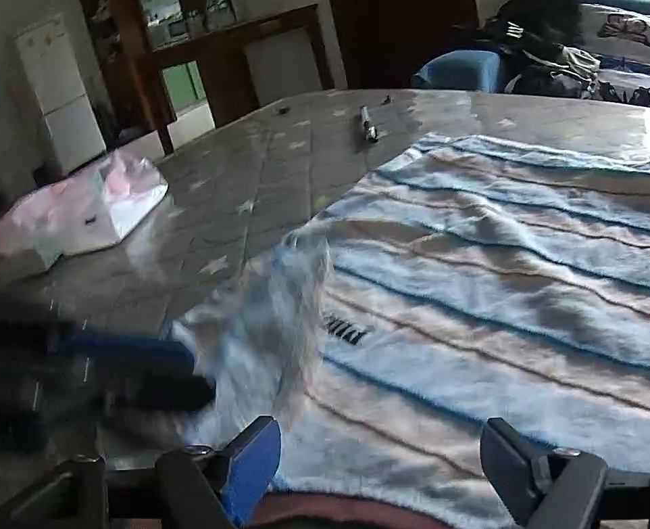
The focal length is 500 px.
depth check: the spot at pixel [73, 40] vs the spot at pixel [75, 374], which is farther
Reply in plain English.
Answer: The spot at pixel [73, 40] is the farther one.
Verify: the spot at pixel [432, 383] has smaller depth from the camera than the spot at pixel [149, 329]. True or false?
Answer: True
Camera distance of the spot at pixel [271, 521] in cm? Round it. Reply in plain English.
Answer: Roughly 17 centimetres from the viewpoint.
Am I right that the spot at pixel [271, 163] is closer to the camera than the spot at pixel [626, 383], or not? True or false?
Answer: False
